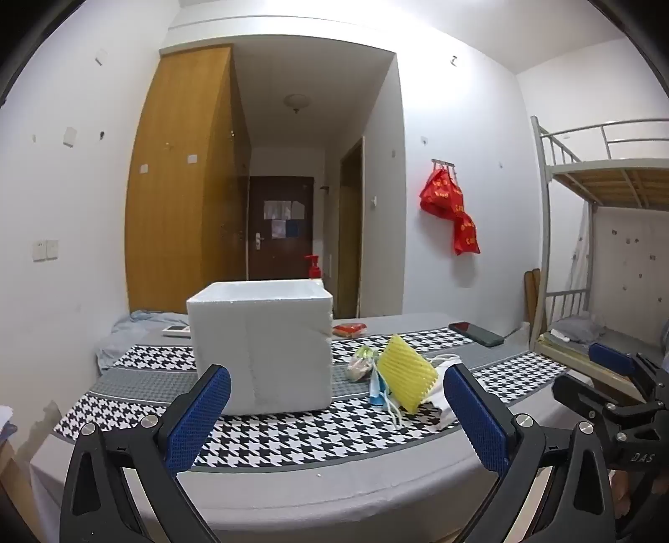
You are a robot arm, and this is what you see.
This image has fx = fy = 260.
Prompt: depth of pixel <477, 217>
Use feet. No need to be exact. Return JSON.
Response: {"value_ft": 5}

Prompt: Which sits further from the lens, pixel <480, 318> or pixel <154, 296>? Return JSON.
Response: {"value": "pixel <480, 318>"}

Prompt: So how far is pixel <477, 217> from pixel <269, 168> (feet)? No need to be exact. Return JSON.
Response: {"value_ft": 11}

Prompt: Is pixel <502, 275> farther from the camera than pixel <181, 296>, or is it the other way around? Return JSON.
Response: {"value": "pixel <502, 275>"}

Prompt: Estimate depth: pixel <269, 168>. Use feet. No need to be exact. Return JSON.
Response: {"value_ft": 12}

